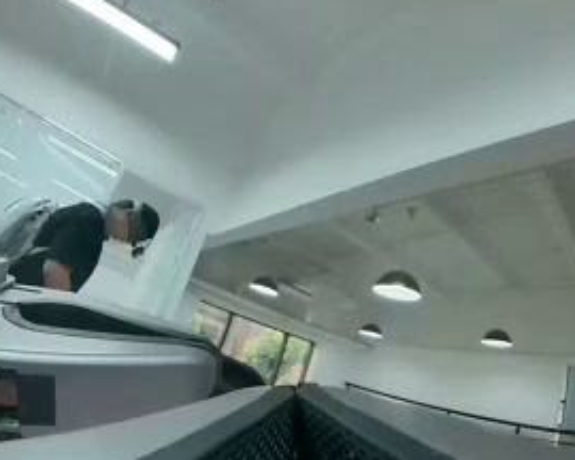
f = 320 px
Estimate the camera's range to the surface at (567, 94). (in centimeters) 91 centimeters
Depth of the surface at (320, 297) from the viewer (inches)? 210 inches
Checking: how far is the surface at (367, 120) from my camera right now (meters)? 1.92 meters
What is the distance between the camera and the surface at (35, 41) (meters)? 2.64 meters
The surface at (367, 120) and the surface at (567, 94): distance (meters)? 1.16 meters
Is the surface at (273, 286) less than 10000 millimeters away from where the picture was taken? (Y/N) Y
